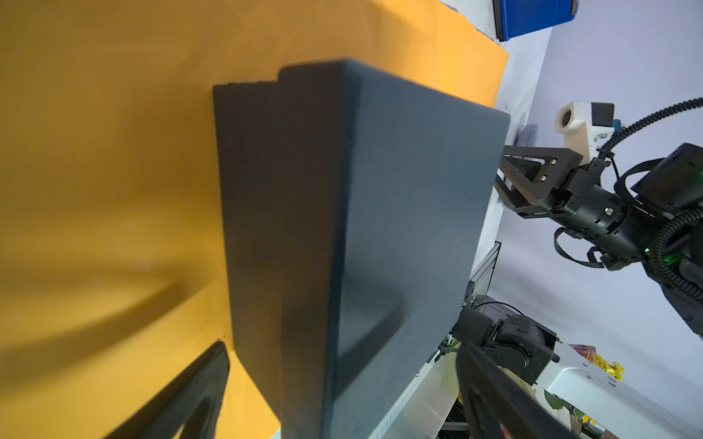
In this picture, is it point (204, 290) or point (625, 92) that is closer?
point (204, 290)

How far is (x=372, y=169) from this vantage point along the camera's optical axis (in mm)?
62

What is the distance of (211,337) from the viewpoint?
12.4 centimetres

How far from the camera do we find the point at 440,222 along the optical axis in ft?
0.333

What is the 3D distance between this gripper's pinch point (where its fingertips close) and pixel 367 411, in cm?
2.2

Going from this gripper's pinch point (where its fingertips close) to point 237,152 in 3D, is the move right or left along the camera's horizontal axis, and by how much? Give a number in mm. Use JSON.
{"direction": "left", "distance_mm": 39}

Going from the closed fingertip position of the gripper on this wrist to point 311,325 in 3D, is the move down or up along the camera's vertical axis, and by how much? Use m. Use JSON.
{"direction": "up", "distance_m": 0.021}

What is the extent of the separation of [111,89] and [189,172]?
3.2cm

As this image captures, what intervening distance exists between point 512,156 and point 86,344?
407mm

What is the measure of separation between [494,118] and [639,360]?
0.793m

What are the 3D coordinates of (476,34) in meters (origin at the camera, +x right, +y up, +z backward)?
(0.130, 0.169, -0.245)

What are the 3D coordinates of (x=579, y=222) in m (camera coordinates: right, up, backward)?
(0.269, -0.007, -0.285)

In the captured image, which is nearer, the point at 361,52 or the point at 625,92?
the point at 361,52

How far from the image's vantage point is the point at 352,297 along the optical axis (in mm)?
69

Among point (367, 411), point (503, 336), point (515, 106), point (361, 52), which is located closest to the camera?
point (367, 411)

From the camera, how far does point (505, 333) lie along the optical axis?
15.33 inches

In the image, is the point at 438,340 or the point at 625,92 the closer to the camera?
the point at 438,340

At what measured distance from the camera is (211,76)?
0.313ft

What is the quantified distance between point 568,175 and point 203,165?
360mm

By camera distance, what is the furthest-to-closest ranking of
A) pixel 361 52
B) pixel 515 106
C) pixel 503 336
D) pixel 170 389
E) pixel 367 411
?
1. pixel 515 106
2. pixel 503 336
3. pixel 361 52
4. pixel 367 411
5. pixel 170 389

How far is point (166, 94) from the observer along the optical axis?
0.286 ft

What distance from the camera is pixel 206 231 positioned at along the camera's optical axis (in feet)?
0.359

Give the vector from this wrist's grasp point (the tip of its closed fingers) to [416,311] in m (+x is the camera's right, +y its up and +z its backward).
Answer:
(0.031, 0.012, -0.013)

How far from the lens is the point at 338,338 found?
7.0 cm

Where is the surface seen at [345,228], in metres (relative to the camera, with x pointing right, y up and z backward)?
(0.000, -0.003, -0.060)

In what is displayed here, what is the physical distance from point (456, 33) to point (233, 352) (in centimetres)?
28.3

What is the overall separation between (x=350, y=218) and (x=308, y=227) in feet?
0.042
